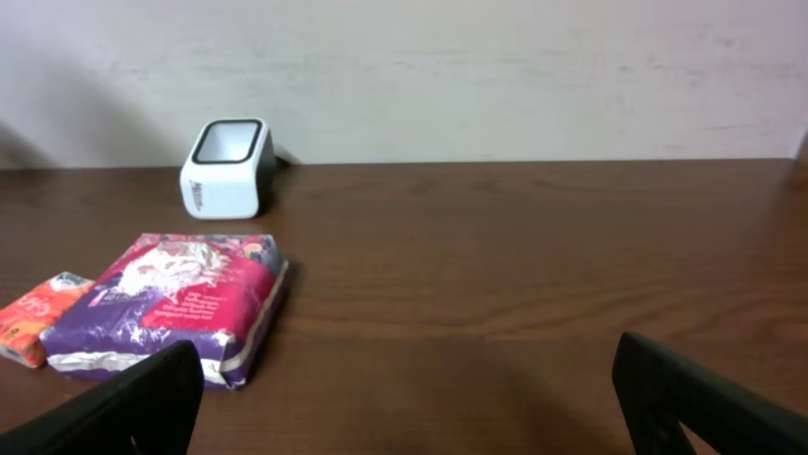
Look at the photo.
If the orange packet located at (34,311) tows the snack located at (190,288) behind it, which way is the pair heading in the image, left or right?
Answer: Left.
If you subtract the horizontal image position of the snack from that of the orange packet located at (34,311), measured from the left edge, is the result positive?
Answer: No.
